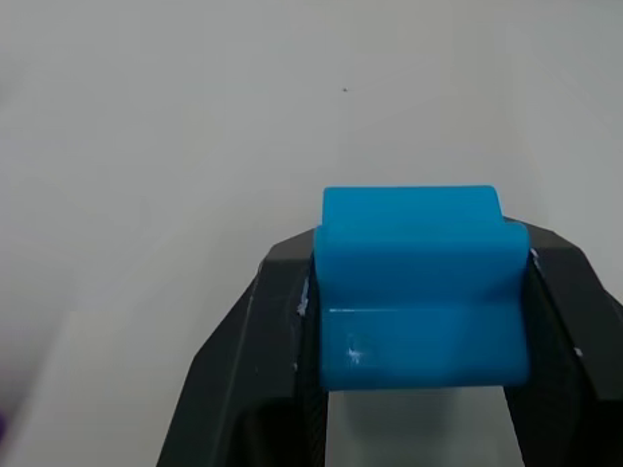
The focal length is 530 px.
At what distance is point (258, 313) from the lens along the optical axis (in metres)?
0.07

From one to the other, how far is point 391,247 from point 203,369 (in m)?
0.03

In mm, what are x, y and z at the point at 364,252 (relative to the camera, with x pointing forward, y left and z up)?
(75, -8, -3)

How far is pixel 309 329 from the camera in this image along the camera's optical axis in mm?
69

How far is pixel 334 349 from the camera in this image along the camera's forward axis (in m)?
0.08

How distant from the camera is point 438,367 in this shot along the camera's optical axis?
0.07 meters

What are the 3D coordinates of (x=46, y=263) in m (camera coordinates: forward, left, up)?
(0.115, 0.055, -0.006)

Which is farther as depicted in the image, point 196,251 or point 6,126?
point 6,126

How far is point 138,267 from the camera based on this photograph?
11.4cm

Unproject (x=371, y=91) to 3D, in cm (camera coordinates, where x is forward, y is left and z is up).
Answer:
(14.6, -1.7, 4.0)

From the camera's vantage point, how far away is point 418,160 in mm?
130

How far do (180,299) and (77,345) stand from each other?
0.02 metres

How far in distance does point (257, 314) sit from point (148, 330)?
45 millimetres

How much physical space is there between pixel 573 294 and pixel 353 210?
3.3 cm

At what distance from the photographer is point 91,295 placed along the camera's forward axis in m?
0.11

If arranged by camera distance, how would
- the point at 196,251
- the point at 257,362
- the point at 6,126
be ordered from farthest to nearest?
the point at 6,126 > the point at 196,251 > the point at 257,362

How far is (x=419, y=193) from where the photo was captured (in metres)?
0.08

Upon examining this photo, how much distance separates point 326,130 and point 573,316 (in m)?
0.09

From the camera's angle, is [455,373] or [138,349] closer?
[455,373]

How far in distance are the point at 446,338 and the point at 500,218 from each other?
2.0cm

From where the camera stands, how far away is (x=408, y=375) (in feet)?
0.24

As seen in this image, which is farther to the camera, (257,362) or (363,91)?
(363,91)

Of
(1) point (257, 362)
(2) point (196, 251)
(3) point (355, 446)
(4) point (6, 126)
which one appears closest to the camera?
(1) point (257, 362)
